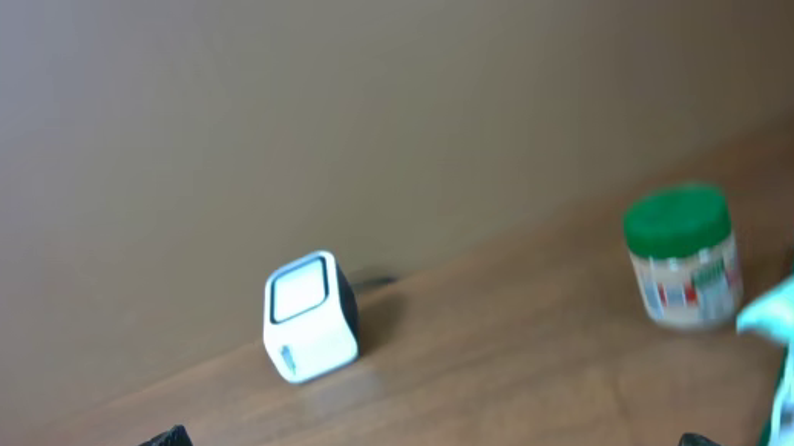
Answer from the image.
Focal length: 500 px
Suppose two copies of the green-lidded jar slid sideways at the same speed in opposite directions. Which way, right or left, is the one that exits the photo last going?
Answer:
Left.
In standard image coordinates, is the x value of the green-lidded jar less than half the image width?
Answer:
No.
